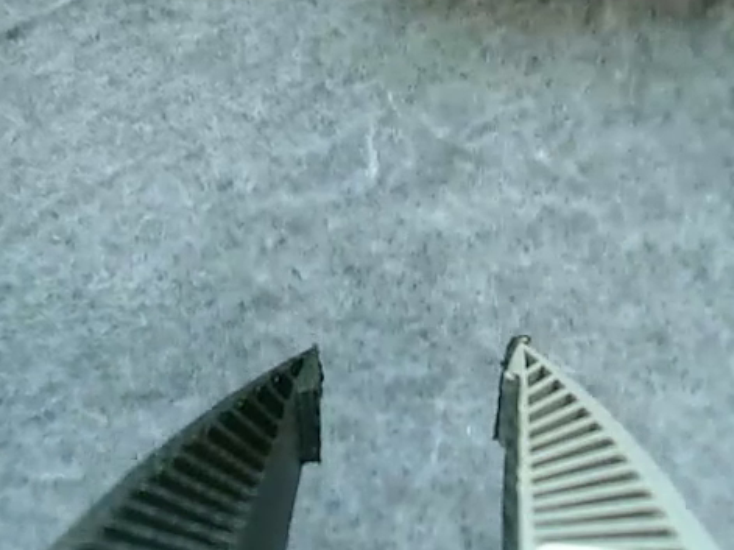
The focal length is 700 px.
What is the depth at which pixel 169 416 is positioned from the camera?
148 mm

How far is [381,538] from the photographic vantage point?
140 millimetres

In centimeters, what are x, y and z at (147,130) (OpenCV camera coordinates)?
(-5.1, -3.4, 16.3)

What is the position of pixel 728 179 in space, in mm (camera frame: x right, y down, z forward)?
(78, -21, 153)

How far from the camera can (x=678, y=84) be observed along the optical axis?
158 mm

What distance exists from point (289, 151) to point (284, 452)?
0.07 m

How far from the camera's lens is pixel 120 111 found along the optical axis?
6.48 inches

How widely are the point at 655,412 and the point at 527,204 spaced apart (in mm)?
50

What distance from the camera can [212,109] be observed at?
16.3 cm

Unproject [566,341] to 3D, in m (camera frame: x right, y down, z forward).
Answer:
(0.041, 0.014, 0.147)

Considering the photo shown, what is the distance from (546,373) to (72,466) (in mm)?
99

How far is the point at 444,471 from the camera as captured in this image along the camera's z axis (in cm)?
14.2

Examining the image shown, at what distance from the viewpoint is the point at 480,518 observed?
0.459 ft

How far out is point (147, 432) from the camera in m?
0.15

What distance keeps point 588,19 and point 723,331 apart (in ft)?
0.25

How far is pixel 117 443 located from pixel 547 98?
0.12m

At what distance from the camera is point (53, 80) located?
16.8 cm

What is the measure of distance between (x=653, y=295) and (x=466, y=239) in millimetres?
40
